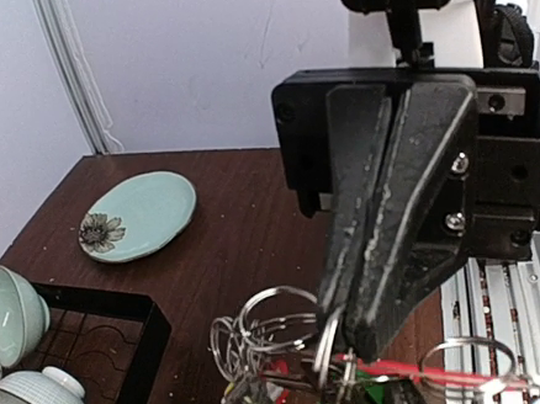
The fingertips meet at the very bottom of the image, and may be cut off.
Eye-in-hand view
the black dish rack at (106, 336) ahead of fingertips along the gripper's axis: 9 in
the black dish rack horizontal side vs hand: left
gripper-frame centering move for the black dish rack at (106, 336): left by 10 in, then down by 10 in
